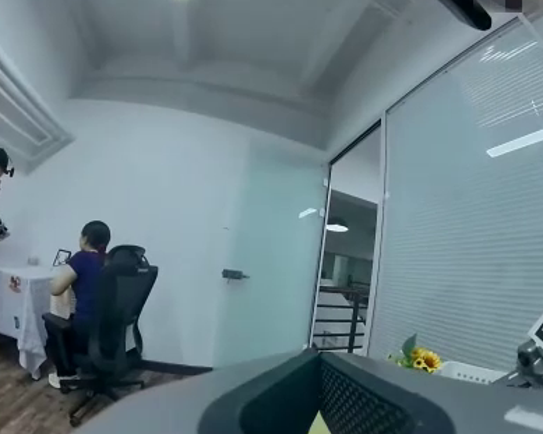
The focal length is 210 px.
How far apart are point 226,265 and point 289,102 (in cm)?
212.7

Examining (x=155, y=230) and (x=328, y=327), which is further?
(x=328, y=327)

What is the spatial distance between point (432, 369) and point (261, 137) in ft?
7.964

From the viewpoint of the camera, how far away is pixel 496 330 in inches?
16.42

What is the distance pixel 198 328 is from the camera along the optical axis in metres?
1.795

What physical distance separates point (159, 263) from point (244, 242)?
2.695 ft

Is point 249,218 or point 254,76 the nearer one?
point 249,218

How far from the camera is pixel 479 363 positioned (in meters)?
0.424

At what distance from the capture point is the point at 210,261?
1.957 metres

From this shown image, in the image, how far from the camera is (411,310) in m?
0.842

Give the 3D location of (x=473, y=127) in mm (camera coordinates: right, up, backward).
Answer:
(936, 483, -708)

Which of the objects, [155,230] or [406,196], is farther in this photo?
[155,230]

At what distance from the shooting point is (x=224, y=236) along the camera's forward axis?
2.031 metres

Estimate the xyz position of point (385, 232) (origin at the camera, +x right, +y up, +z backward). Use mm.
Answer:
(713, -83, -1189)

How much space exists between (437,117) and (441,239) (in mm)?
733

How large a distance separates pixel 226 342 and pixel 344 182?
2.163 metres

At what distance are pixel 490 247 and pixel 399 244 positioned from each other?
523 mm

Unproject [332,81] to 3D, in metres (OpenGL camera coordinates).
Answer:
(0.766, 1.906, -2.641)

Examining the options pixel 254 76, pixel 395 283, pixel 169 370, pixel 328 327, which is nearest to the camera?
pixel 395 283

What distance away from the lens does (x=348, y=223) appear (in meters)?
2.365

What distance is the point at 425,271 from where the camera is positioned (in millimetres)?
831

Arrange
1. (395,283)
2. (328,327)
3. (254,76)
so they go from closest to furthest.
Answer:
(395,283), (328,327), (254,76)

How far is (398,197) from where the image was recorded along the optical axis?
1153 millimetres
